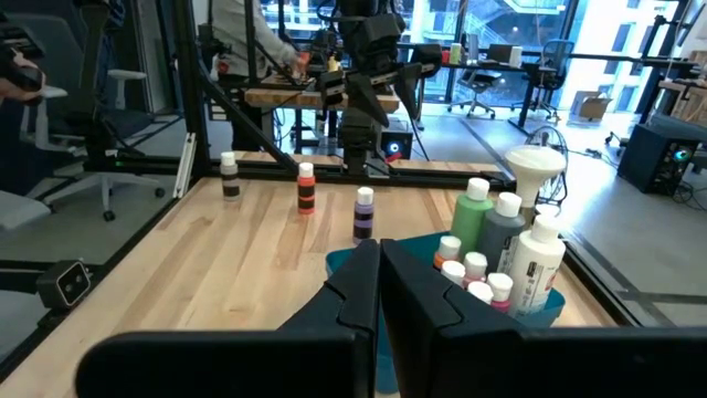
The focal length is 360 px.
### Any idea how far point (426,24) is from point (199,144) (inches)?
160.7

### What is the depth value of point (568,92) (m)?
4.400

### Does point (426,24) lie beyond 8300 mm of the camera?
no

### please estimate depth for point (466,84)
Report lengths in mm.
4238

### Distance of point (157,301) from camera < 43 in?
yes

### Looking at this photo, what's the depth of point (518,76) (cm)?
420.6

